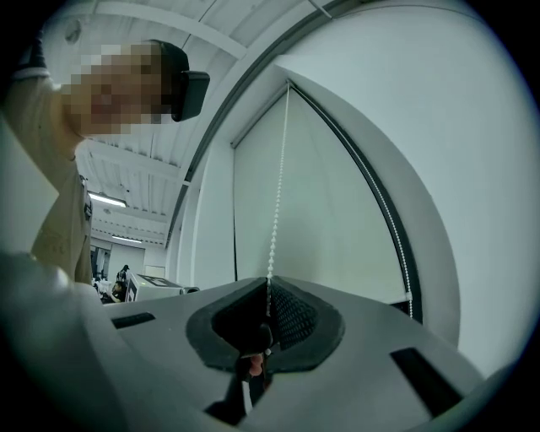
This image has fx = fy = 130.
Find the distance between the blind at 321,203 and pixel 302,208. A rough figure will do. -> 71 millimetres
Tell me how far it is between pixel 347,141 and pixel 159,255. A rough figure will do. -> 7229 millimetres
Is the blind at 321,203 at less than 190 millimetres from the camera? -> nope
Roughly how far is pixel 206,241 from pixel 337,213 in the actual scene? A rough figure will do. -> 662 millimetres
So is pixel 206,241 further from the camera than 280 millimetres, would you say? -> yep
Report the depth difference of pixel 202,275 with respect to pixel 337,213. A rough figure will do. -> 239 millimetres
depth of pixel 302,208
A rough figure will do. -> 442 millimetres
Judge whether pixel 159,255 lies more than 2000 millimetres away from the camera. -> yep
